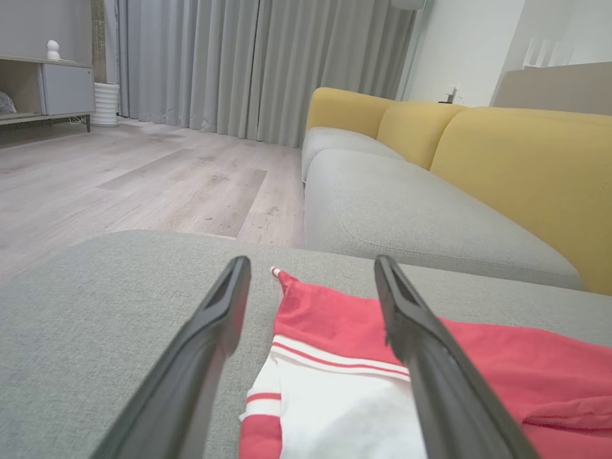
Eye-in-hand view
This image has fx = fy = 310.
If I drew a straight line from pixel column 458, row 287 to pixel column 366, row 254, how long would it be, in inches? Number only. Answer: 8.4
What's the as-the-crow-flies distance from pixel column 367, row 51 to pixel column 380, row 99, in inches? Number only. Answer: 38.3
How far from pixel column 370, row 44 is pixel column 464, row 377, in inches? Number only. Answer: 148.8
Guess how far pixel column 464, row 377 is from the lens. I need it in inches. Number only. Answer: 2.4
